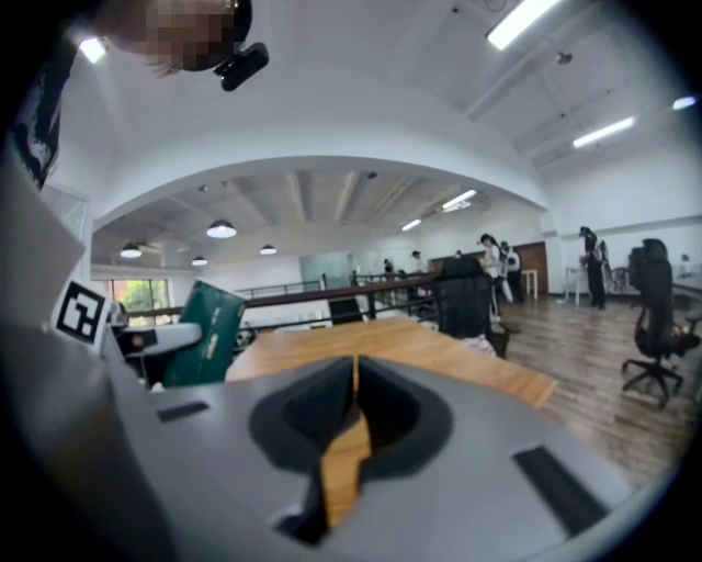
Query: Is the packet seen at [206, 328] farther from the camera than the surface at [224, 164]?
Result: No.
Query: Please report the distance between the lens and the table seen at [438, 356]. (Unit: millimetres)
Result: I'd say 557 millimetres.
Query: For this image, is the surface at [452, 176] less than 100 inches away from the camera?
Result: Yes.
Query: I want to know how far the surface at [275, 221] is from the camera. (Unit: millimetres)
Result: It's roughly 5803 millimetres from the lens.
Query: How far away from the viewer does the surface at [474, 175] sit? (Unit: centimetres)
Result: Looks like 164.7 centimetres.
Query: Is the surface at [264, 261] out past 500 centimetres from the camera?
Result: Yes.
